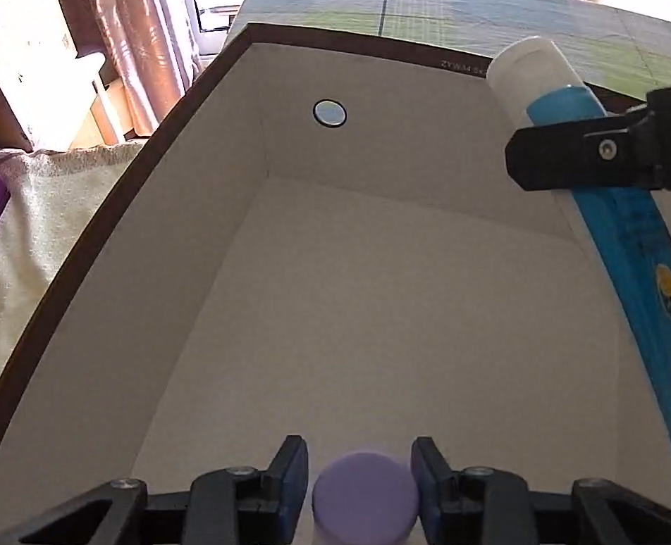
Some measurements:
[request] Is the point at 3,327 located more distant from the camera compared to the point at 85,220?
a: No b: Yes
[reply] a
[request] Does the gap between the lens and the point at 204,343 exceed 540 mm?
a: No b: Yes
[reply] a
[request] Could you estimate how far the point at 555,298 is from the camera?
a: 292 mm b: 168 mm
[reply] a
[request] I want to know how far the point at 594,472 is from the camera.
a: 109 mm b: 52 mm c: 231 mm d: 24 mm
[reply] c
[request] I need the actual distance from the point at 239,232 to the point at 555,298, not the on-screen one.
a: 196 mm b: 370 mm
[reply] a
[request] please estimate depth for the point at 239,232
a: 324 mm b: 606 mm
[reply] a
